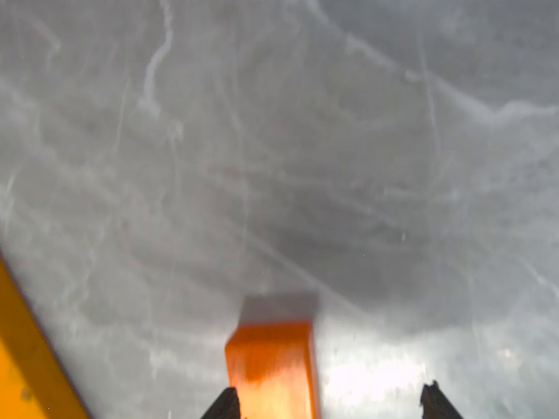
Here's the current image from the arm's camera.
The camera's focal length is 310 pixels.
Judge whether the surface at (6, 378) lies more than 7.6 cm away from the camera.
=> Yes.
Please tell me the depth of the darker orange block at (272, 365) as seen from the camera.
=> Around 10.7 cm.
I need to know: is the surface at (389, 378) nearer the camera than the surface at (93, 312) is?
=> Yes.
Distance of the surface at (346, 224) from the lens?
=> 11.0 cm.
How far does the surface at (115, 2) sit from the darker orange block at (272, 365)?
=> Just about 12.5 cm.
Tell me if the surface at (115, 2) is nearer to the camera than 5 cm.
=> No.
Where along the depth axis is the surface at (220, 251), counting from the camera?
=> The depth is 12.0 cm.
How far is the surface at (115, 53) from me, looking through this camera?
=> Roughly 11.9 cm.
